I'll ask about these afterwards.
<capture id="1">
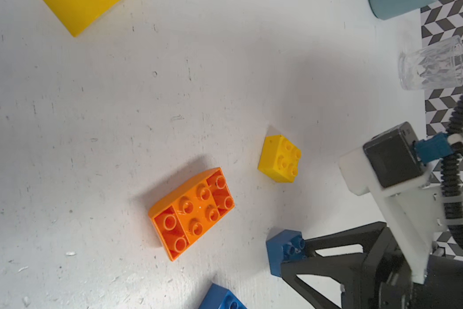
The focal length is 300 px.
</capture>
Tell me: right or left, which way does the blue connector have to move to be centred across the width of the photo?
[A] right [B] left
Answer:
B
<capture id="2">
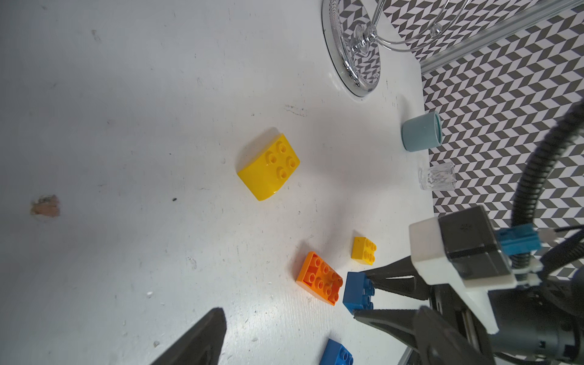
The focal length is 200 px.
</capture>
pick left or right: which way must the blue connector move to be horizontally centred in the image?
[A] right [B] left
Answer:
B
